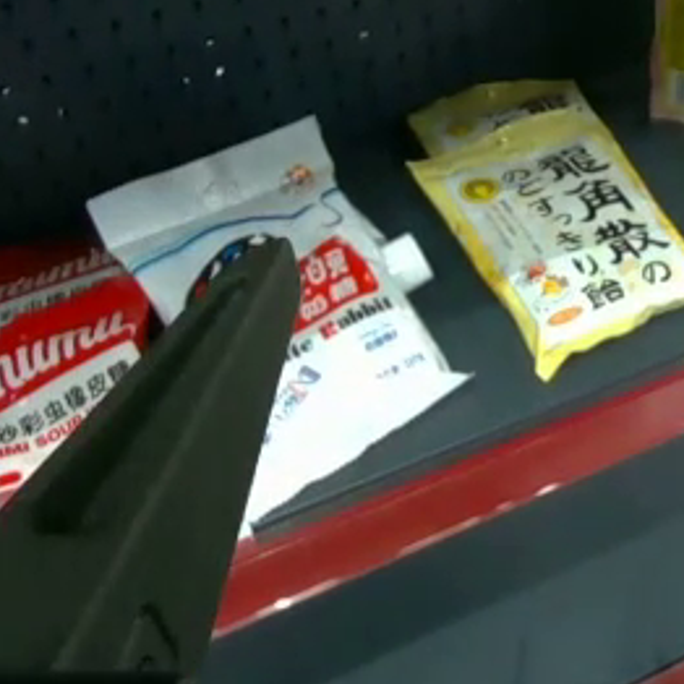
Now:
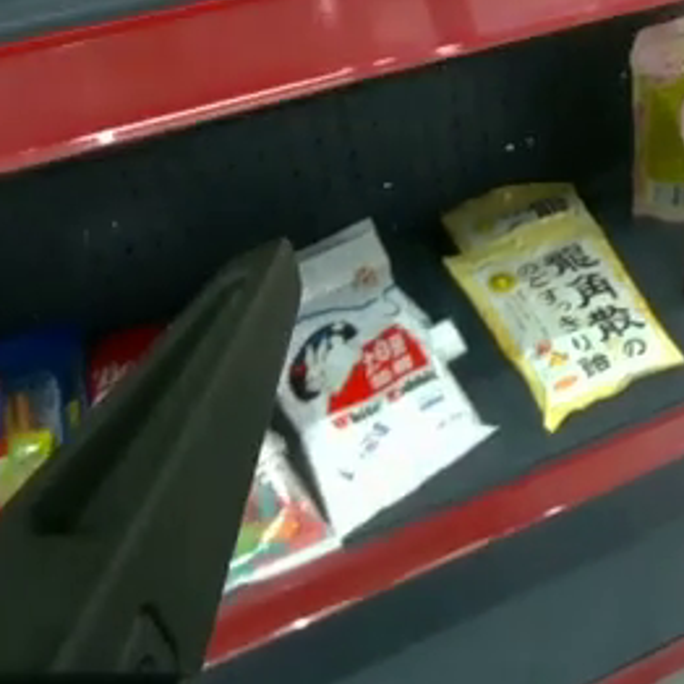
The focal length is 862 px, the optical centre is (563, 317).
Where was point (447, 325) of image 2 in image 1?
[407, 242]
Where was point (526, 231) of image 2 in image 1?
[514, 129]
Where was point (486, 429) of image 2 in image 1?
[455, 378]
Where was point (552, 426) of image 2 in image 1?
[546, 374]
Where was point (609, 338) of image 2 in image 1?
[623, 259]
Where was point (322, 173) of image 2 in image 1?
[245, 46]
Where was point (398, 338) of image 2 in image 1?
[337, 254]
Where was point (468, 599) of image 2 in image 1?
[447, 599]
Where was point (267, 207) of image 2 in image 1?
[173, 91]
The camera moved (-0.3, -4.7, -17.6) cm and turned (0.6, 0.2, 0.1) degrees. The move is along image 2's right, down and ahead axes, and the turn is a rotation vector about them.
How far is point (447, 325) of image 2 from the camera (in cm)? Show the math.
Same point in image 1: (407, 242)
Lens distortion: small
Without the rotation = (407, 242) rotated by (-0.6, -0.2, -0.1) degrees = (404, 251)
Parallax in y = 251 - 325 = -74 px
Pixels from centre = 251 - 317 = -66 px
Depth = (focal length × move down - pixels from centre × move ahead) / parallax = (862 × (-4.7) - (-66) × (-17.6)) / (-74) = (-4051.4 - 1161.6) / (-74) = -5213 / (-74) = 70.4 cm
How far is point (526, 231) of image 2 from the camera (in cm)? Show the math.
Same point in image 1: (514, 129)
Lens distortion: small
Without the rotation = (514, 129) rotated by (-0.6, -0.2, -0.1) degrees = (511, 138)
Parallax in y = 138 - 231 = -93 px
Pixels from centre = 138 - 317 = -179 px
Depth = (focal length × move down - pixels from centre × move ahead) / parallax = (862 × (-4.7) - (-179) × (-17.6)) / (-93) = (-4051.4 - 3150.4) / (-93) = -7201.8 / (-93) = 77.4 cm
